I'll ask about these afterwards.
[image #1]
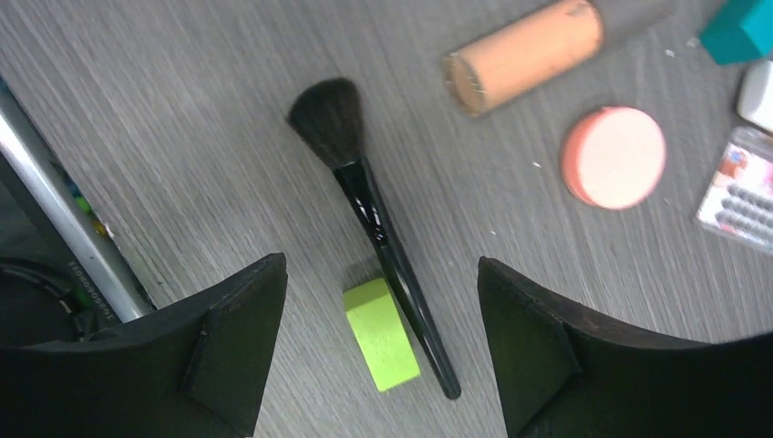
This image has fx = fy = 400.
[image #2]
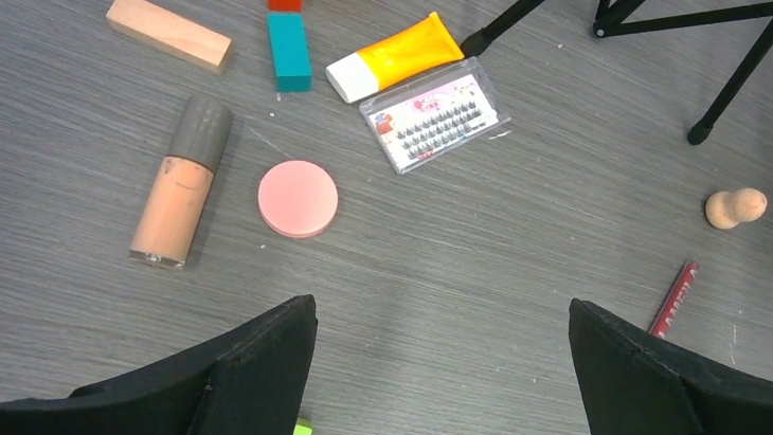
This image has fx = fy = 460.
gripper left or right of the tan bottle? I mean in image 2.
right
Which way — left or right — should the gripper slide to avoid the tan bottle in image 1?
left
